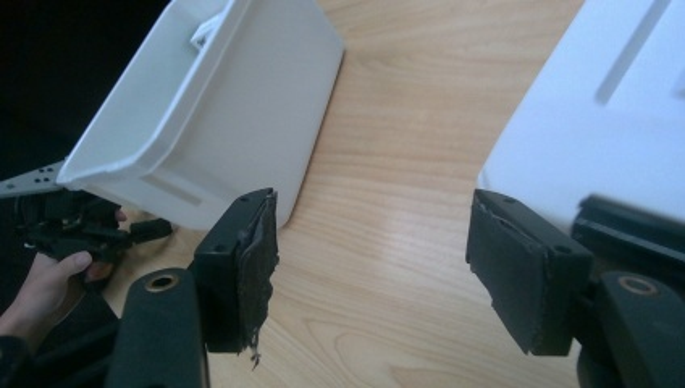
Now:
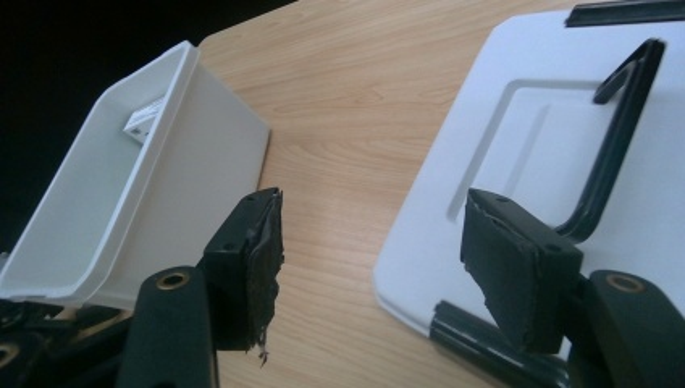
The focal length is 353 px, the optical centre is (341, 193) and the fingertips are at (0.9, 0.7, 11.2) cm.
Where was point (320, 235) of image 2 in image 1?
[403, 147]
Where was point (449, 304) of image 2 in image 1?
[603, 199]
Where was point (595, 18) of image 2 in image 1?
out of view
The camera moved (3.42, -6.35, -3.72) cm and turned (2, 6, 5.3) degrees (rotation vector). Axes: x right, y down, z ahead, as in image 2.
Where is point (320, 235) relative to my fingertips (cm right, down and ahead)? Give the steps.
Same point in image 1: (403, 147)
Lens distortion: small
With the camera's turn undone = (403, 147) rotated by (-2, -6, -5.3) degrees = (361, 156)
Disparity in y = 156 - 235 = -79 px
Pixels from centre = 156 - 193 = -37 px
Depth = (focal length · move down - pixels from centre · move ahead) / disparity = (353 · (-6.35) - (-37) · (-3.72)) / (-79) = (-2241.55 - 137.64) / (-79) = -2379.19 / (-79) = 30.1 cm
Right of the camera = (x - centre x) · depth / focal length = (320 - 341) · 30.1 / 353 = -1.8 cm
Down from the camera = (y - centre y) · depth / focal length = (235 - 193) · 30.1 / 353 = 3.6 cm
Offset = (right, down, depth) - fingertips = (-1.8, 3.6, 30.1) - (0.9, 0.7, 11.2) = (-2.7, 2.9, 18.9) cm
Is that point where the fingertips would close? no
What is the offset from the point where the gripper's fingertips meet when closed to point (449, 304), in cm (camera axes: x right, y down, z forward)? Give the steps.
Same point in image 1: (603, 199)
Lens distortion: small
With the camera's turn undone = (603, 199) rotated by (-2, -6, -5.3) degrees = (550, 190)
Disparity in y = 190 - 304 = -114 px
Pixels from centre = 190 - 193 = -3 px
Depth = (focal length · move down - pixels from centre · move ahead) / disparity = (353 · (-6.35) - (-3) · (-3.72)) / (-114) = (-2241.55 - 11.16) / (-114) = -2252.71 / (-114) = 19.8 cm
Right of the camera = (x - centre x) · depth / focal length = (449 - 341) · 19.8 / 353 = 6.1 cm
Down from the camera = (y - centre y) · depth / focal length = (304 - 193) · 19.8 / 353 = 6.2 cm
Offset = (right, down, depth) - fingertips = (6.1, 6.2, 19.8) - (0.9, 0.7, 11.2) = (5.2, 5.5, 8.6) cm
Is that point where the fingertips would close? no
